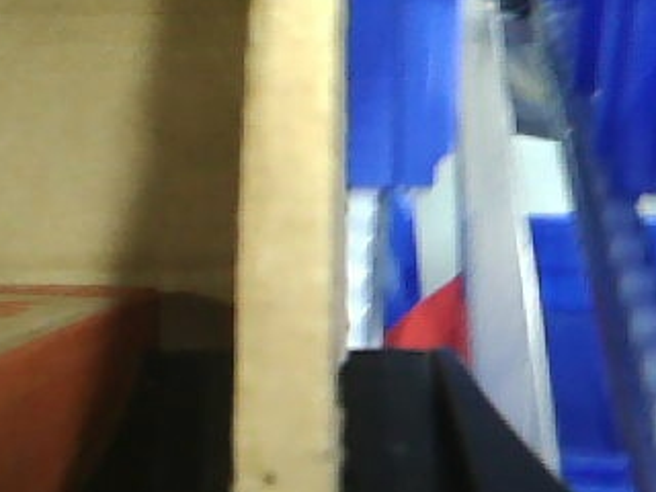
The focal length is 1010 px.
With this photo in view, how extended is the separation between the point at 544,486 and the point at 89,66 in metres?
0.188

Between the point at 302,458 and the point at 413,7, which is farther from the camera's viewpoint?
the point at 413,7

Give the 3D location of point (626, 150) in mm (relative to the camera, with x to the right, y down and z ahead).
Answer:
(201, -65, 690)

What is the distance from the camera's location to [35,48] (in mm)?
250

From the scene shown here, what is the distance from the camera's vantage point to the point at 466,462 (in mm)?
91

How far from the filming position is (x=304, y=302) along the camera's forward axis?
79 millimetres

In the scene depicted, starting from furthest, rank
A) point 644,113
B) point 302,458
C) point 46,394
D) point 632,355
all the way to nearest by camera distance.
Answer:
point 644,113
point 632,355
point 46,394
point 302,458

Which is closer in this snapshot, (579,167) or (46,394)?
(46,394)

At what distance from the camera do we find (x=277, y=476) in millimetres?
78

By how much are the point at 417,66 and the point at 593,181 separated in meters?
0.150

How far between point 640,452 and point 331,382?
19.16 inches

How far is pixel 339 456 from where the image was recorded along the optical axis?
80 millimetres

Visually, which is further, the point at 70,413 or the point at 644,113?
the point at 644,113

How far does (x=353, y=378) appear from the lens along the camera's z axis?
0.343ft

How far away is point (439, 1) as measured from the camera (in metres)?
0.608

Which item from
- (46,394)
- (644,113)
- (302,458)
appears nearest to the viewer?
(302,458)

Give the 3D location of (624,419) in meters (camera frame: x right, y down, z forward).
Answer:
(0.157, 0.091, 0.558)

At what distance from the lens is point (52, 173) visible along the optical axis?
237 millimetres

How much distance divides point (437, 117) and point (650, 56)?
0.467 feet

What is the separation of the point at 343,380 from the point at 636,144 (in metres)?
0.621

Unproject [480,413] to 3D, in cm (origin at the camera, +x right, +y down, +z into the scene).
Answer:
(1.5, 1.6, 10.0)

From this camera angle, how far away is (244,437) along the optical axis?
7.9cm
